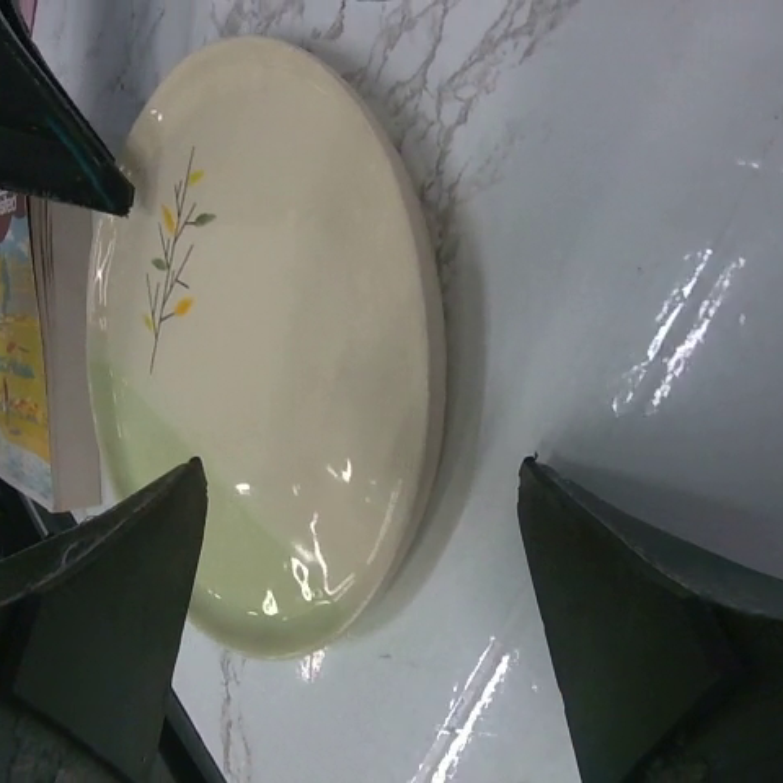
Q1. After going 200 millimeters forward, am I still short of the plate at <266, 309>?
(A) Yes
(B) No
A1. B

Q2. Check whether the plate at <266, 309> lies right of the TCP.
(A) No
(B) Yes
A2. A

